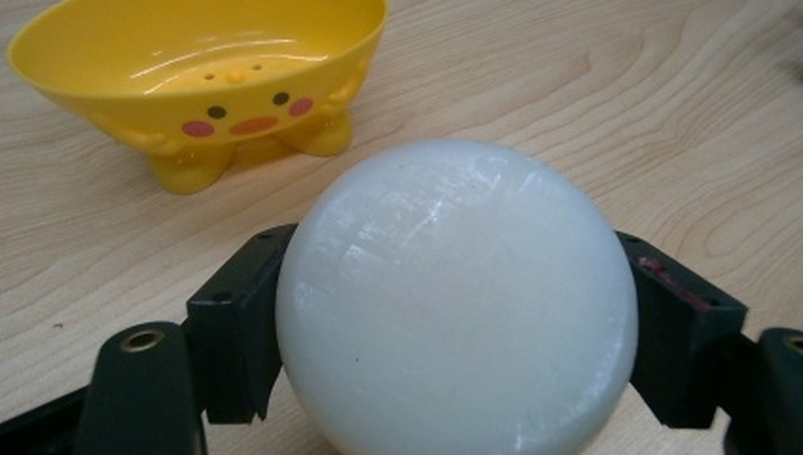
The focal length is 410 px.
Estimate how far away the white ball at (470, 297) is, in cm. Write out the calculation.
Real size ≈ 6.3 cm
Endpoints: (279, 297), (635, 297)
Size in pixels = 635 - 279 = 356 px
Distance from the camera = focal length × real size / size in pixels = 410 × 6.3 / 356 = 7.3 cm
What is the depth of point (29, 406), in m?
0.128
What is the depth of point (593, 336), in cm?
6.7
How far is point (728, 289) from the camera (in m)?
0.175
